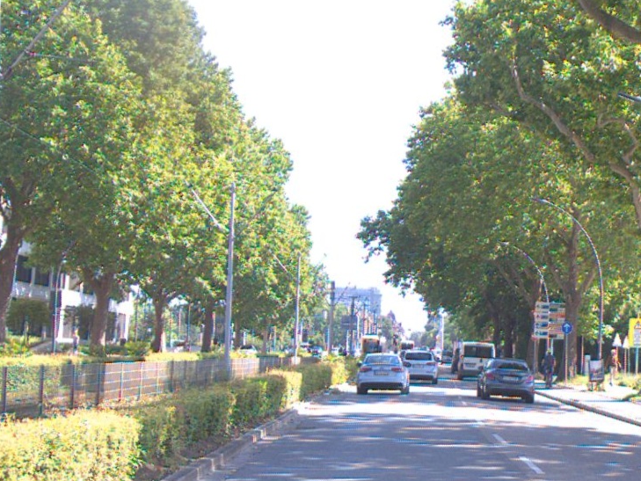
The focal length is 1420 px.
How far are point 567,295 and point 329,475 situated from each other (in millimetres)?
59404

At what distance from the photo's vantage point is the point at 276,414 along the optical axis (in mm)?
30481

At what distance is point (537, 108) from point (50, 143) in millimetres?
30792

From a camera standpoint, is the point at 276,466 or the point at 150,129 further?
the point at 150,129

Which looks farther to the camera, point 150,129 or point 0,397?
point 150,129

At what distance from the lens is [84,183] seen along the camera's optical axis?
71.4 metres

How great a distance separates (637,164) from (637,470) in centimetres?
2922

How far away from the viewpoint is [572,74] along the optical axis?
4166 cm

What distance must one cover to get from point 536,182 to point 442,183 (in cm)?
527

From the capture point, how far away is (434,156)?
242 ft

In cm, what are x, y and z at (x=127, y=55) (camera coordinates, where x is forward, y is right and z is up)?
(7459, -986, 896)

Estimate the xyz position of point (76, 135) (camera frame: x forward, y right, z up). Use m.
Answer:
(72.41, -12.08, 4.93)

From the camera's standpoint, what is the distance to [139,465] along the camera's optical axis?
14.6 metres

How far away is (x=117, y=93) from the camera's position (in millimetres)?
72193

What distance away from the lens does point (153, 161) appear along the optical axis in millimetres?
75433

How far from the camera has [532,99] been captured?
46425 millimetres

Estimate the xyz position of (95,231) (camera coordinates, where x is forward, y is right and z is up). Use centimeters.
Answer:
(7879, -1221, 41)

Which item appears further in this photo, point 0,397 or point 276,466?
point 0,397

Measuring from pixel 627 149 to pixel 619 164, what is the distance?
243cm

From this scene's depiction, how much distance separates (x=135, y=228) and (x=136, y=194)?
6.42 ft

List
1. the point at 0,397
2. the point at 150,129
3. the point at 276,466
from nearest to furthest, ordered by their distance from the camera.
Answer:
the point at 276,466, the point at 0,397, the point at 150,129

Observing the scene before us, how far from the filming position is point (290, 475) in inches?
700

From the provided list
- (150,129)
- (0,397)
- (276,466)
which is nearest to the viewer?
(276,466)
